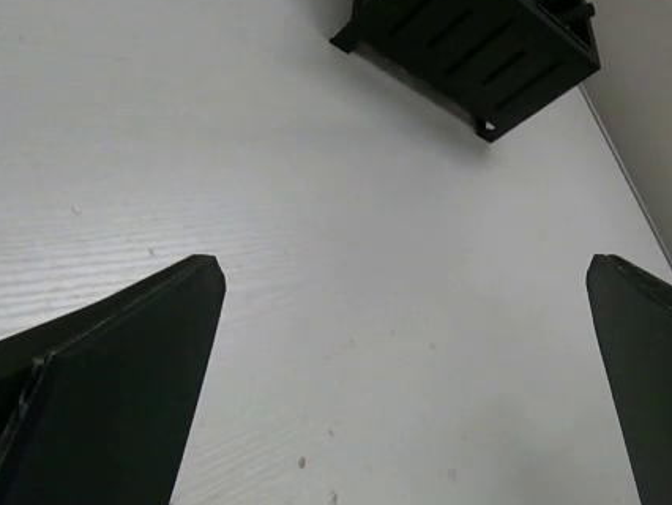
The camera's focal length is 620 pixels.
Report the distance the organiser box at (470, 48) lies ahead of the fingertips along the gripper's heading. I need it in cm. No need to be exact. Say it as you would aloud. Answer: Thirty-three centimetres.
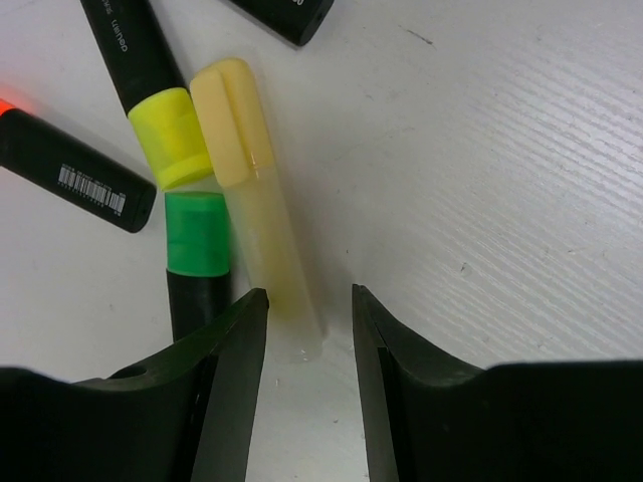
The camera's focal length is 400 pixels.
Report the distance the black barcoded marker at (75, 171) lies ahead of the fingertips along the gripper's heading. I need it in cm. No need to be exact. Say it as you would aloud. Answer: Five centimetres.
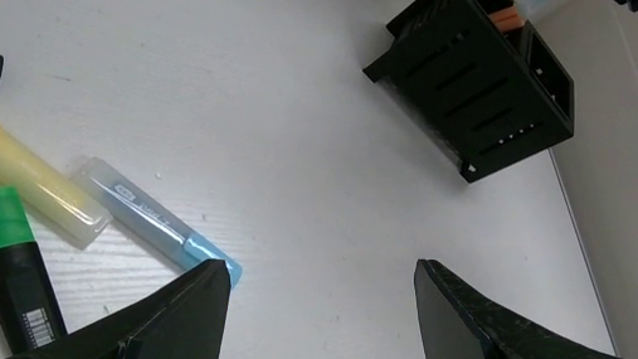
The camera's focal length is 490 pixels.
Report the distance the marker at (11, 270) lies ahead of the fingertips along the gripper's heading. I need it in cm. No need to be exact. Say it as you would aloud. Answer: Five centimetres.
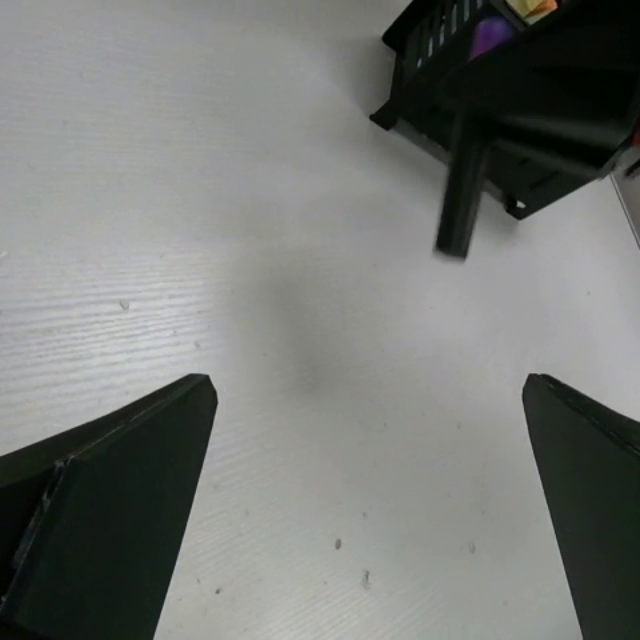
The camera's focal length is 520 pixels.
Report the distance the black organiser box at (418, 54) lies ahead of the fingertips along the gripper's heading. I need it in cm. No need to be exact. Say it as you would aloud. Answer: Thirty-four centimetres.
